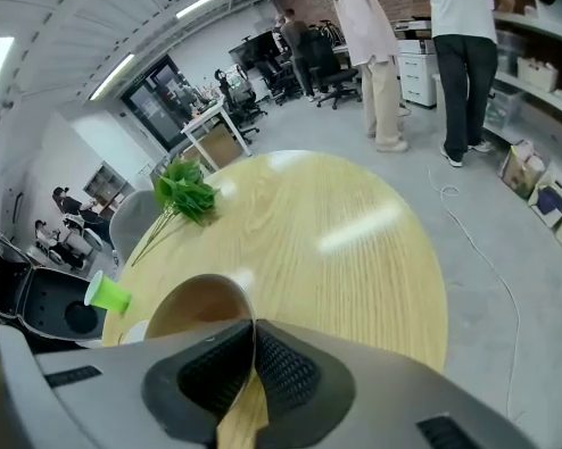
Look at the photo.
Where along the depth axis is the point at (273, 144), counting from the camera (feet)? A rough figure will do. Don't use digits.
seven feet
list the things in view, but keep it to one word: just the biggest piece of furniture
Table
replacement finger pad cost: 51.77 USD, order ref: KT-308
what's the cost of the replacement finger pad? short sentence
The replacement finger pad costs 51.77 USD.
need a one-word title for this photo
Office
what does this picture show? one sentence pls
A gripper is over a round light-wood table with a brown round container, a tipped green cup and some leafy greens, with people and desks in the room behind.
